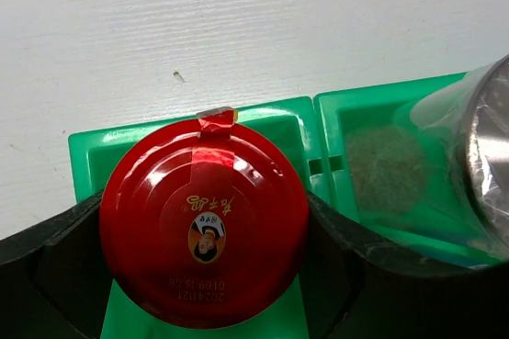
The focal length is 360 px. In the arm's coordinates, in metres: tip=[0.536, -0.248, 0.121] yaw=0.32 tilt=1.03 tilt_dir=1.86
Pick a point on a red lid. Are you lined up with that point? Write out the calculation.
Red lid: at (204, 215)
Where the gripper would land if lowered straight down: (208, 194)
Error right in the picture ≈ -0.001 m
Error up in the picture ≈ -0.007 m
Picture right, in the arm's axes = (cos(yaw), sin(yaw)) = (cos(0.32), sin(0.32)) = (0.949, 0.315)
Picture up, in the arm's axes = (-sin(yaw), cos(yaw)) = (-0.315, 0.949)
Move = error right * picture right + error up * picture up = -0.001 * (0.949, 0.315) + (-0.007) * (-0.315, 0.949) = (0.001, -0.007) m
Target = tip + move = (0.536, -0.248) + (0.001, -0.007) = (0.537, -0.255) m
Distance to move = sqrt(0.001^2 + (-0.007)^2) = 0.007 m
Lined up (within 0.02 m)? 0.007 < 0.02, so yes
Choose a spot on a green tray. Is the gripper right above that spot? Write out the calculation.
Green tray: at (308, 131)
Where the gripper would land if lowered straight down: (208, 194)
Error right in the picture ≈ 0.048 m
Error up in the picture ≈ 0.031 m
Picture right, in the arm's axes = (cos(yaw), sin(yaw)) = (cos(0.32), sin(0.32)) = (0.949, 0.315)
Picture up, in the arm's axes = (-sin(yaw), cos(yaw)) = (-0.315, 0.949)
Move = error right * picture right + error up * picture up = 0.048 * (0.949, 0.315) + 0.031 * (-0.315, 0.949) = (0.036, 0.045) m
Target = tip + move = (0.536, -0.248) + (0.036, 0.045) = (0.572, -0.203) m
Distance to move = sqrt(0.036^2 + 0.045^2) = 0.058 m
Lined up (within 0.02 m)? 0.058 >= 0.02, so no
